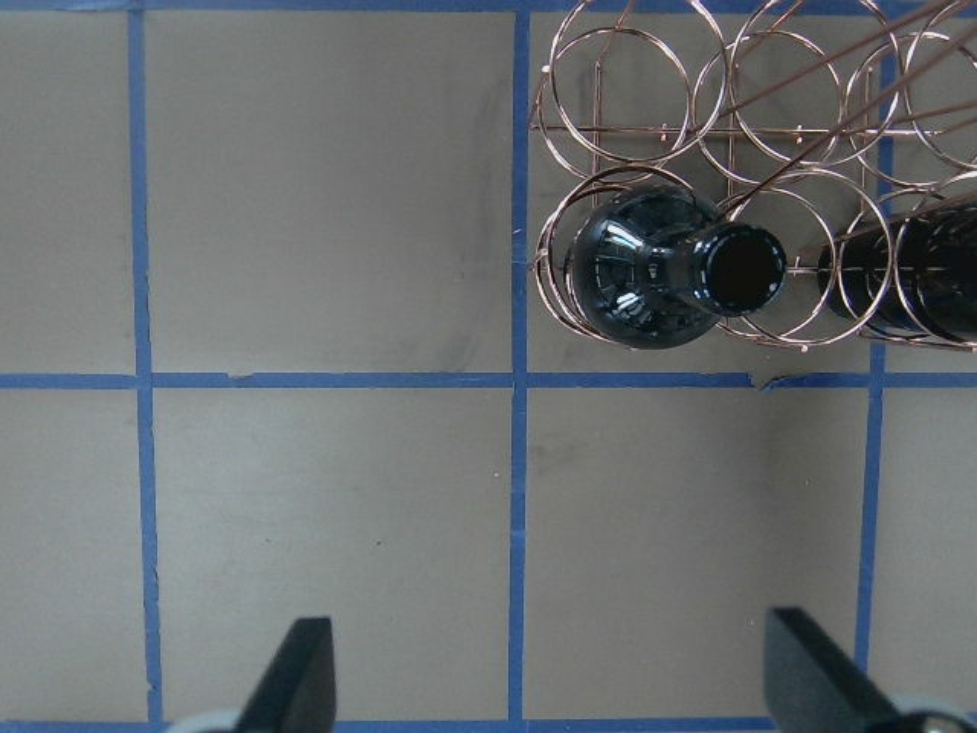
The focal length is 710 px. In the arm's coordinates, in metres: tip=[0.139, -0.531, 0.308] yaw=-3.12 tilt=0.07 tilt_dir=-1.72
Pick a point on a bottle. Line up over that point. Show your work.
Bottle: at (660, 266)
Going straight down, the gripper lands at: (506, 443)
Gap right in the picture ≈ 0.053 m
Gap up in the picture ≈ 0.093 m
Picture right, in the arm's axes = (cos(yaw), sin(yaw)) = (cos(-3.12), sin(-3.12)) = (-1.000, -0.022)
Picture up, in the arm's axes = (-sin(yaw), cos(yaw)) = (0.022, -1.000)
Move = gap right * picture right + gap up * picture up = 0.053 * (-1.000, -0.022) + 0.093 * (0.022, -1.000) = (-0.051, -0.094) m
Goal = tip + move = (0.139, -0.531) + (-0.051, -0.094) = (0.088, -0.625) m
Length of the move = sqrt((-0.051)^2 + (-0.094)^2) = 0.107 m
Lined up already (within 0.02 m)? 0.107 >= 0.02, so no
